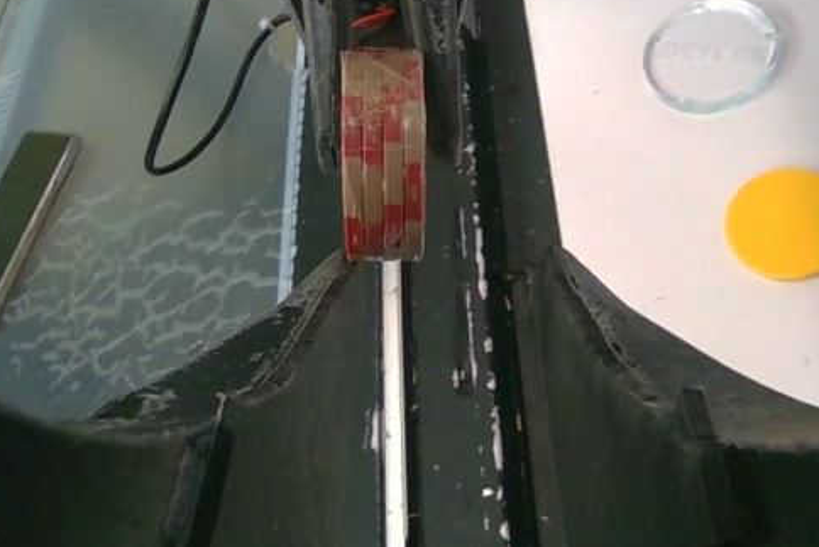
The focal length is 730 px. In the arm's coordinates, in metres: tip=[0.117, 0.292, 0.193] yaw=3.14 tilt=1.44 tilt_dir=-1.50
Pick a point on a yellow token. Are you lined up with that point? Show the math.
Yellow token: pixel (789, 210)
Where the gripper would land if it went straight down: (452, 260)
Gap right in the image ≈ 0.061 m
Gap up in the image ≈ 0.082 m
Image right, in the arm's axes = (cos(yaw), sin(yaw)) = (cos(3.14), sin(3.14)) = (-1.000, 0.002)
Image up, in the arm's axes = (-sin(yaw), cos(yaw)) = (-0.002, -1.000)
Move = gap right * image right + gap up * image up = 0.061 * (-1.000, 0.002) + 0.082 * (-0.002, -1.000) = (-0.061, -0.082) m
Target = tip + move = (0.117, 0.292) + (-0.061, -0.082) = (0.056, 0.210) m
Distance to move = sqrt((-0.061)^2 + (-0.082)^2) = 0.102 m
Lined up (within 0.02 m)? 0.102 >= 0.02, so no
